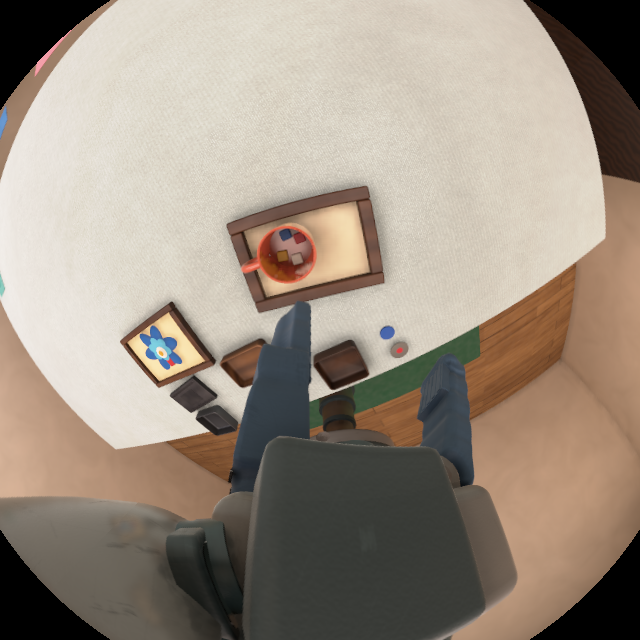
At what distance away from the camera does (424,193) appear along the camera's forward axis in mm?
312

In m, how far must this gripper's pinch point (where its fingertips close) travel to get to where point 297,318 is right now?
0.030

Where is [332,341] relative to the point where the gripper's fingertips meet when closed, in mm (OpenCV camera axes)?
(34, 38, 294)

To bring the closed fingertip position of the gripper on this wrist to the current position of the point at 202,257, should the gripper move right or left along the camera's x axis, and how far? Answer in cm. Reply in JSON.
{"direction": "left", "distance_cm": 19.3}

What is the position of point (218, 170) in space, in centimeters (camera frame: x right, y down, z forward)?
(-15.9, -23.4, 28.4)

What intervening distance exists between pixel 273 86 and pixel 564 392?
3.158m

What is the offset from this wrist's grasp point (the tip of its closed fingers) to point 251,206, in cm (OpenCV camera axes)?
(-9.7, -18.0, 16.8)

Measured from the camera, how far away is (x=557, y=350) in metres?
1.578

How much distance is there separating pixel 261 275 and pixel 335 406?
1.934 ft

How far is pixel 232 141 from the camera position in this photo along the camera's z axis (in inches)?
10.33

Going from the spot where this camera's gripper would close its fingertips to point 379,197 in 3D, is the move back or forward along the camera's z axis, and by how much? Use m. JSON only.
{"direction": "forward", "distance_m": 0.167}

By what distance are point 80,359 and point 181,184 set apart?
690mm

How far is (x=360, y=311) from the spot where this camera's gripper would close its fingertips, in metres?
0.278

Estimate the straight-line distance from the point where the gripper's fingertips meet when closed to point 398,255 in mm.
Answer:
281

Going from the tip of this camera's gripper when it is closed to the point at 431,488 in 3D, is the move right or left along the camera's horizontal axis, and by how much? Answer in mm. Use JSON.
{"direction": "right", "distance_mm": 27}

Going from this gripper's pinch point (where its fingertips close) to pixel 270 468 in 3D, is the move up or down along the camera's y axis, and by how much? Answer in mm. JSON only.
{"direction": "down", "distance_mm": 16}

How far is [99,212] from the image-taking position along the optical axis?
0.916 feet

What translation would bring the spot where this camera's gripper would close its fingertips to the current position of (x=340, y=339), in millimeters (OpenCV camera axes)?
(49, 34, 292)

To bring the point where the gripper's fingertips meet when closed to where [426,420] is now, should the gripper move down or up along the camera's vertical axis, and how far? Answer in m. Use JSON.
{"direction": "down", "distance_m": 0.055}

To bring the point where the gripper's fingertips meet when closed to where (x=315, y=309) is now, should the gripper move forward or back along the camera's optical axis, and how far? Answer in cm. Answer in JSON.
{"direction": "forward", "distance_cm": 25.9}
